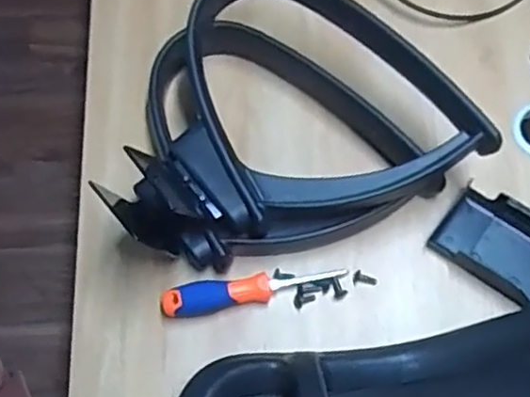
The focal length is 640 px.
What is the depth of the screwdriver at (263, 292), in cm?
63.0
